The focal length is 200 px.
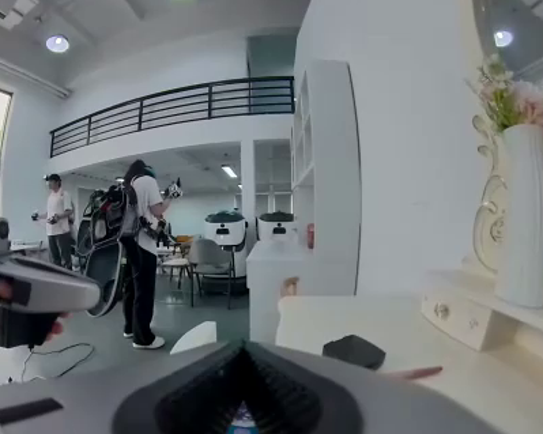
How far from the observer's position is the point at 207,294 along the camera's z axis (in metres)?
2.40

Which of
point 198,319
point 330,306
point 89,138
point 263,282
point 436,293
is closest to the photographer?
point 436,293

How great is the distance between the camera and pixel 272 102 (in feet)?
11.79

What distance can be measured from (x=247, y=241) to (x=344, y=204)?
2035 mm

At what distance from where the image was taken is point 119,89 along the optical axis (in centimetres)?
344.8

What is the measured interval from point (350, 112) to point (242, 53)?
389.7 cm

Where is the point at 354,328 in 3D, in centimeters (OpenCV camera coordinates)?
(15.4, 19.6, 32.7)

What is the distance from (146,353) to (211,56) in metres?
5.00

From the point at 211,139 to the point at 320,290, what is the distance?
3171 mm

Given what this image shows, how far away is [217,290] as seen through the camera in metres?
2.42

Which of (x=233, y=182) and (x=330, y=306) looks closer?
(x=330, y=306)

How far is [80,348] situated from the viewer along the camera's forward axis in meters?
0.99

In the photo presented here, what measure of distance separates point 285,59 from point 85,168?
4.74 m

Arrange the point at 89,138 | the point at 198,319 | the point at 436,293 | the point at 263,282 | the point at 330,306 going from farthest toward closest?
the point at 89,138, the point at 198,319, the point at 263,282, the point at 330,306, the point at 436,293

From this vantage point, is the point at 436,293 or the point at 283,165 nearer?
the point at 436,293

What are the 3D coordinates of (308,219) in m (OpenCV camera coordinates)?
(0.307, 0.020, 1.715)

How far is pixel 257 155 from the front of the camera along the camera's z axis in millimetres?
3912

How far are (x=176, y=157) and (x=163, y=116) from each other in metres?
0.83

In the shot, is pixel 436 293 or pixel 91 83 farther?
pixel 91 83

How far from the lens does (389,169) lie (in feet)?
2.54

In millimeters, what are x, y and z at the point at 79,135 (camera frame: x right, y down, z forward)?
(-4132, -1971, 3329)

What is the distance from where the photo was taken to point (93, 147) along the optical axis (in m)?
3.34

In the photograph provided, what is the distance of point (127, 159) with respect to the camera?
3.50m
